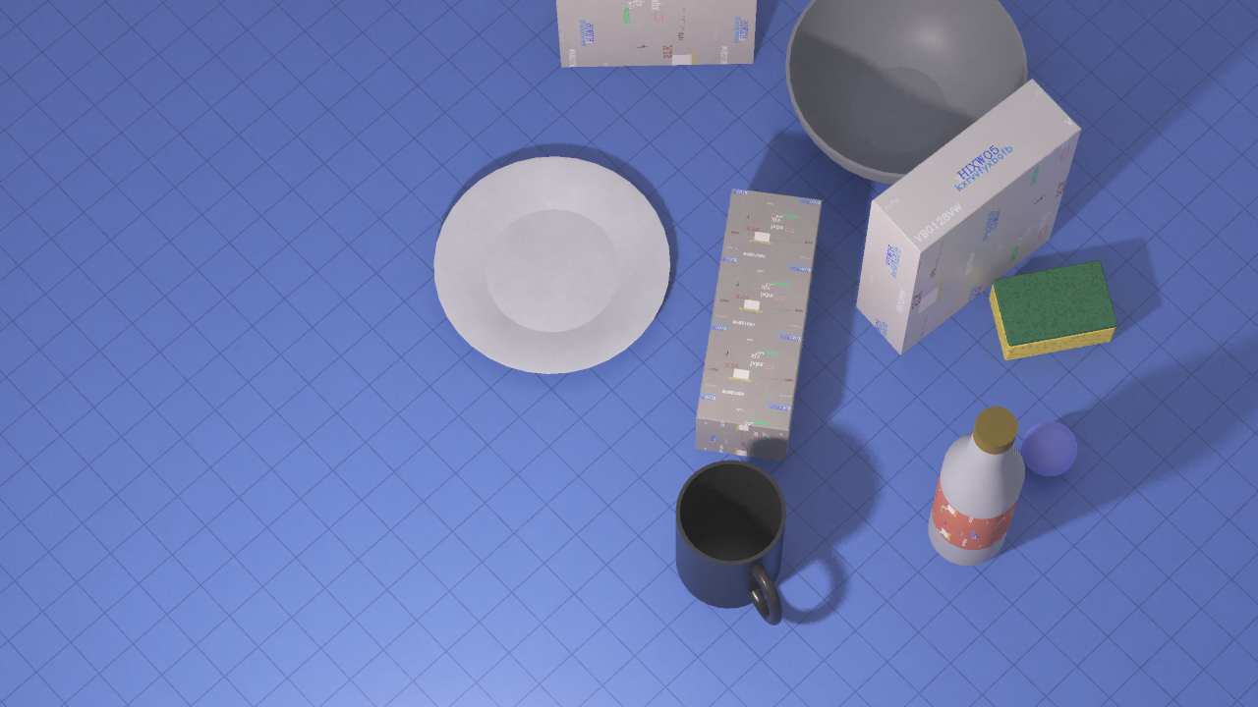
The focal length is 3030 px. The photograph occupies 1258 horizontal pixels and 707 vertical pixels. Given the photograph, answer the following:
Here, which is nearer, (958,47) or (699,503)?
(699,503)

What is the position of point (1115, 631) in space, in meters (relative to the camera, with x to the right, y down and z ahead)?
(0.370, 0.212, 2.308)

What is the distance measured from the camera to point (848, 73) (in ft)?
8.12

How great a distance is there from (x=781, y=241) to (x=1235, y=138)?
1.304ft

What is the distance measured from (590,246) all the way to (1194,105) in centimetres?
50.7

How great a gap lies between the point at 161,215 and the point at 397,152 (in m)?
0.20

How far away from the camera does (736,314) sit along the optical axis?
2.33 metres

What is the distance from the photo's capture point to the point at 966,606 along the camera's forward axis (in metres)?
2.32

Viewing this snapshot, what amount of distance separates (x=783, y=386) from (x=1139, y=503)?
0.964 ft

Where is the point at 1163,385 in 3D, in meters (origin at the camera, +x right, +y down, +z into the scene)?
(0.419, 0.025, 2.381)

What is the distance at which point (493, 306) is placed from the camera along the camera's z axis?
240.7cm

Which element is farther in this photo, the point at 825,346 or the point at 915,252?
the point at 825,346

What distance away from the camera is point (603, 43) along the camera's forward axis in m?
2.45

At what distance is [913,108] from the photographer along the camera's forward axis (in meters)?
2.47

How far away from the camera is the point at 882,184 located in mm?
2447

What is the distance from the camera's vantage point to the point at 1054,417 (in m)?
2.37

